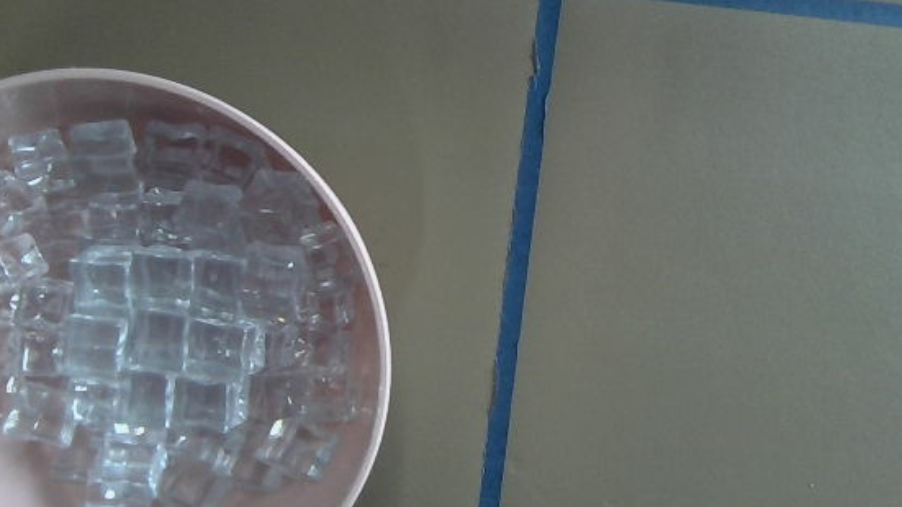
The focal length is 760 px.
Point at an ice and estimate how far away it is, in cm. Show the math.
Location: (40, 152)
Endpoints: (34, 131), (47, 192)
Size in the image = √((47 − 34)² + (192 − 131)²) = 62 px
Physical size ≈ 2.4 cm
Distance = focal length × physical size / size in the image = 760 × 2.4 / 62 = 29.4 cm
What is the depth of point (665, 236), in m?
0.35
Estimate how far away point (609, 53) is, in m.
0.34
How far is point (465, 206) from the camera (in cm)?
35.0
